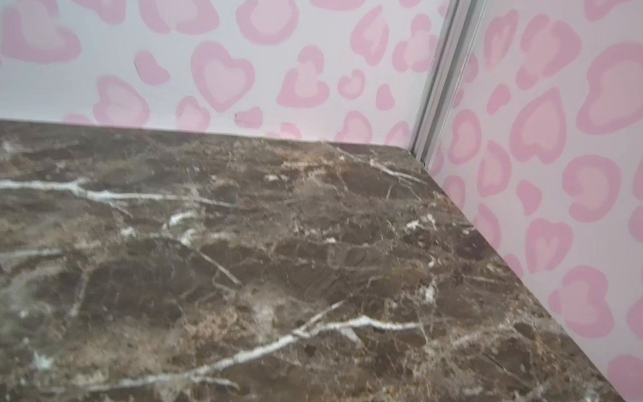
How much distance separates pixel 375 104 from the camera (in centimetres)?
50.0

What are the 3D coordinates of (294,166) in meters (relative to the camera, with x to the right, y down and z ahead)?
(-0.028, -0.036, 0.401)

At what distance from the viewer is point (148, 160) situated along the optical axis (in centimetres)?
36.2

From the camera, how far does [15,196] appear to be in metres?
0.289

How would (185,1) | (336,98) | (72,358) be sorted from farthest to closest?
1. (336,98)
2. (185,1)
3. (72,358)

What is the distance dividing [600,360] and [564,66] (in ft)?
0.876

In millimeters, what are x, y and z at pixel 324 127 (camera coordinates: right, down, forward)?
(8, -97, 501)

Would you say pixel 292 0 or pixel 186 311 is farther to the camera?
pixel 292 0

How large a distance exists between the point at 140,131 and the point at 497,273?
408mm

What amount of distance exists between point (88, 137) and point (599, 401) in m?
0.500

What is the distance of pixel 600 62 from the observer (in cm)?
29.4

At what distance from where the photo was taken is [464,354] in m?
0.214

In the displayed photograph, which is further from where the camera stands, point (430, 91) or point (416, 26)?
point (430, 91)

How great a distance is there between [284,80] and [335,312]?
32.0cm

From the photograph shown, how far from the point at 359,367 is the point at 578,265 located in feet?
0.827

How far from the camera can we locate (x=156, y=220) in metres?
0.287

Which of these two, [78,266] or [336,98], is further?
[336,98]

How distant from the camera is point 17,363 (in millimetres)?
180

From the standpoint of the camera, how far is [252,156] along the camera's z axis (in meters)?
0.402

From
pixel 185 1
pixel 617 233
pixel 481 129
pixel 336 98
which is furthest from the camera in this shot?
pixel 336 98

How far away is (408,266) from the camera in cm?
28.2

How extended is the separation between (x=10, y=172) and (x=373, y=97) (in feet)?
1.315

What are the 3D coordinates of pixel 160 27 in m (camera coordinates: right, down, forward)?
(-0.173, -0.175, 0.407)
